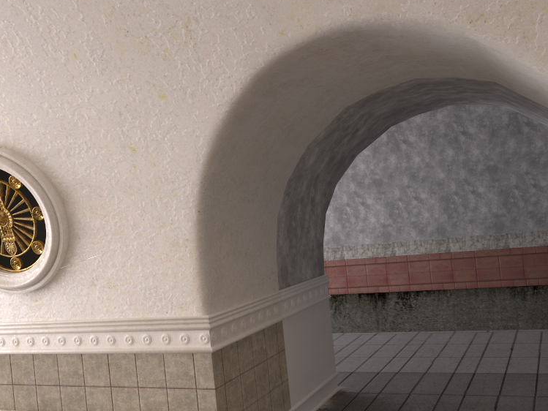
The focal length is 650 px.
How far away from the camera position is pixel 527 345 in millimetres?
8078

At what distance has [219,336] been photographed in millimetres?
4617

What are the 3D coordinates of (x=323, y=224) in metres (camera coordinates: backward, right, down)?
(-6.83, 0.51, 0.20)

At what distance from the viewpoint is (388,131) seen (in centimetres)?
1140

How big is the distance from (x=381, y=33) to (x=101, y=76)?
5.83ft

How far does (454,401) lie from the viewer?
19.8 feet

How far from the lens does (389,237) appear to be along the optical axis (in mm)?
12248

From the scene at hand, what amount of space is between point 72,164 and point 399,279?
8644 millimetres

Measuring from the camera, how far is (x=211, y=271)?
461 centimetres

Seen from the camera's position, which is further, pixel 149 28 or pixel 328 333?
pixel 328 333

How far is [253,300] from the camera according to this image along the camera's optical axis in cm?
516

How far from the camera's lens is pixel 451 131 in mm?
11114

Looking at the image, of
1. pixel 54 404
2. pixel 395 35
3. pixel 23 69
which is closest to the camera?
pixel 395 35

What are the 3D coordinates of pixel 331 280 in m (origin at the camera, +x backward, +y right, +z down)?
(-12.73, 1.13, 1.47)

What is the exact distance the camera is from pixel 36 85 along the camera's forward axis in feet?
14.2

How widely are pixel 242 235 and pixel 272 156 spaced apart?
0.66 m

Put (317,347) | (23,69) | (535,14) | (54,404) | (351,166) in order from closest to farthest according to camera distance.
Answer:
1. (535,14)
2. (23,69)
3. (54,404)
4. (317,347)
5. (351,166)

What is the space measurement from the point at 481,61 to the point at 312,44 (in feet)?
4.01

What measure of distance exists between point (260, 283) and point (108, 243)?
1.31 metres

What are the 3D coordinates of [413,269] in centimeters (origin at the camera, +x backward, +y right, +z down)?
(-1210, 259, 119)

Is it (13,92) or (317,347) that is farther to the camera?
(317,347)

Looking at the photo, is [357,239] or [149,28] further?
[357,239]

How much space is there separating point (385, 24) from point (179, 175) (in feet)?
5.50
